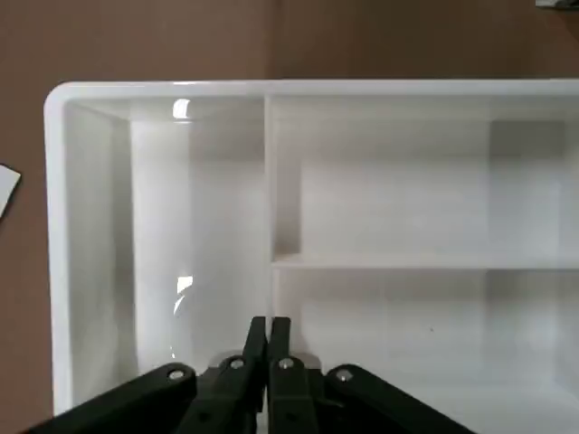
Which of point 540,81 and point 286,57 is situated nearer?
point 540,81

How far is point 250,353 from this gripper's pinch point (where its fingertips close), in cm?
3.8

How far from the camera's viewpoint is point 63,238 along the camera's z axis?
0.155 m

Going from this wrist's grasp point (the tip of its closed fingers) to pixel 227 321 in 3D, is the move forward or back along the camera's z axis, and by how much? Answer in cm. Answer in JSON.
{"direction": "forward", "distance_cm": 2.1}

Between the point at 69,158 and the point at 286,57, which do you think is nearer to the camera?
the point at 69,158

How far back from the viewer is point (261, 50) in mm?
352

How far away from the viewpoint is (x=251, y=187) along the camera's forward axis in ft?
0.577

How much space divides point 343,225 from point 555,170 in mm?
97

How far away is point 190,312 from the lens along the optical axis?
0.584ft

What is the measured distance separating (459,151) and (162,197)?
0.493 feet

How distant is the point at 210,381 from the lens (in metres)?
0.101

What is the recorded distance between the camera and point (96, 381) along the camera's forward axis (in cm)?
17.1

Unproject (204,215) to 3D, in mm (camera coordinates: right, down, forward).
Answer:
(-44, -3, 178)

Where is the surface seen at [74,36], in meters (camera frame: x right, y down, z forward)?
(-0.219, -0.188, 0.352)

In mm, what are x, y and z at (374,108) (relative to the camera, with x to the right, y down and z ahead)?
(39, -53, 163)

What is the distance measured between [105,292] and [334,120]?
0.144 m

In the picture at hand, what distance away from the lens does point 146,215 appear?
179 millimetres

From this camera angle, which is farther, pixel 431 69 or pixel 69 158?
pixel 431 69

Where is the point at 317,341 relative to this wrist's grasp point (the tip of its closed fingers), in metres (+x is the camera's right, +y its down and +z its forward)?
(0.022, 0.010, 0.021)

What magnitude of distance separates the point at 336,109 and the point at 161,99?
0.265 feet

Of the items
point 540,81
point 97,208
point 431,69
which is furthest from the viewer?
point 431,69

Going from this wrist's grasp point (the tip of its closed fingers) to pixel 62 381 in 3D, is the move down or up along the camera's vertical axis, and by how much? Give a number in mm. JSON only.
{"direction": "down", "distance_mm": 21}

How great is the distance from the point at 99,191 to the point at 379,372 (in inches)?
6.59

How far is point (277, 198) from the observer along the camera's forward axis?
0.579 ft

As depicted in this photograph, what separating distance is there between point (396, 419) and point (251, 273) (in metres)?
0.105

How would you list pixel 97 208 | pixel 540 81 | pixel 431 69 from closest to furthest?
pixel 540 81, pixel 97 208, pixel 431 69

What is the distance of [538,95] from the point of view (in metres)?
0.145
